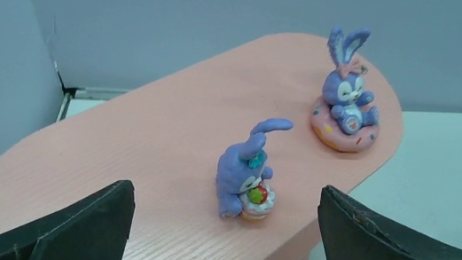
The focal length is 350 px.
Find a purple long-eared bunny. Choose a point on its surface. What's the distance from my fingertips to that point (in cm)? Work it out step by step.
Where the fingertips would meet: pixel (225, 191), depth ≈ 14.9 cm
Purple long-eared bunny: pixel (241, 167), depth ≈ 21.8 cm
Forward = object depth - fingertip depth = 21.8 - 14.9 = 6.9 cm
Right of the fingertips ≈ 0.8 cm
Down from the fingertips ≈ -0.7 cm
Straight-line distance = √(forward² + right² + down²) = √(6.9² + 0.8² + (-0.7)²) = 7.0 cm
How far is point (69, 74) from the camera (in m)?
0.760
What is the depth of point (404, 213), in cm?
69.0
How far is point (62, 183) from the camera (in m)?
0.248
